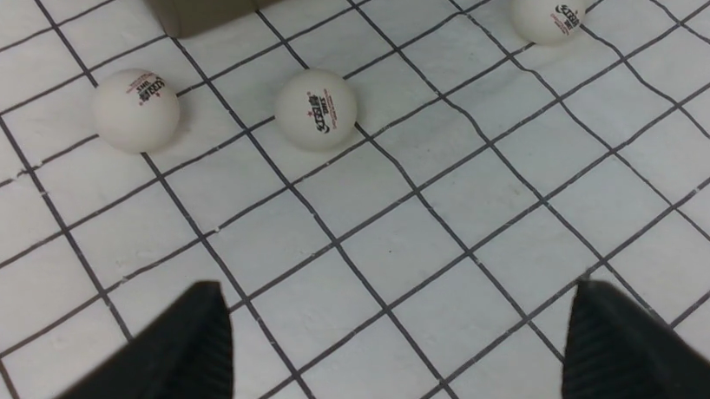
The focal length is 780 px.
The physical width of the ball located at (134,96) comes out to 3.8cm.
The camera sees the ball located at (134,96) at a depth of 36.2cm.
